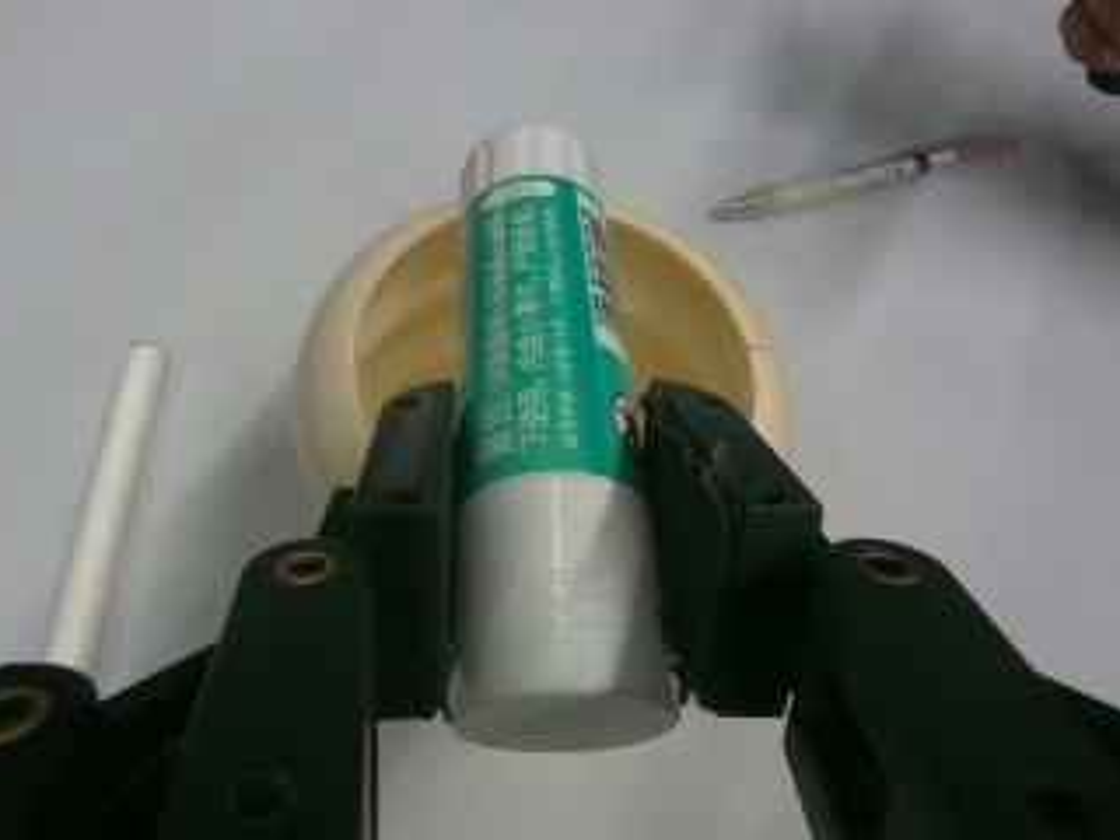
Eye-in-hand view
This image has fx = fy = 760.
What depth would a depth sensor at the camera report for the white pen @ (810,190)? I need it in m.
0.300 m.
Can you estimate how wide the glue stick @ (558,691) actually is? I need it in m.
0.023 m.
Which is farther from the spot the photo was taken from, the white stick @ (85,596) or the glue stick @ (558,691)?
The white stick.
